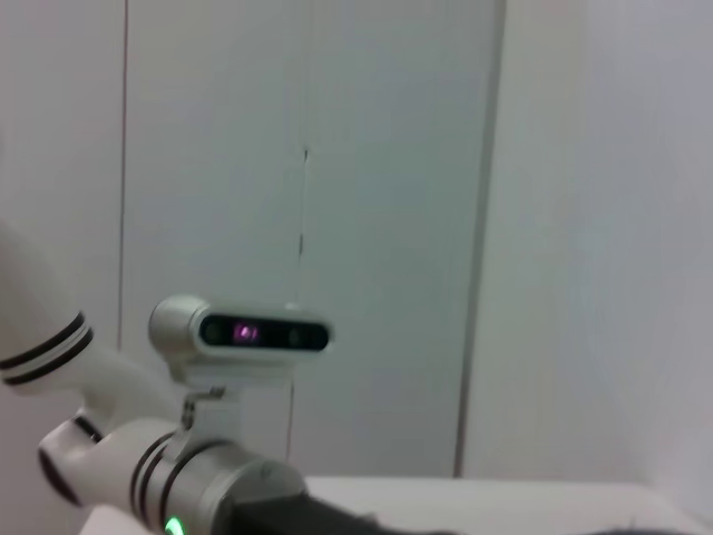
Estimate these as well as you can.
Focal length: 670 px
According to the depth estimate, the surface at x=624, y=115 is 84 cm from the camera.
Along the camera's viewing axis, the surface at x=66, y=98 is 140 cm out.
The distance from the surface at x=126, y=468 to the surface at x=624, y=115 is 70 cm.
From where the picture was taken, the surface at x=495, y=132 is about 141 cm away.
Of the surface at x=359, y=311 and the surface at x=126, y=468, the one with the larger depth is the surface at x=359, y=311.
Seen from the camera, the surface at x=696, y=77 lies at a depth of 71 cm.
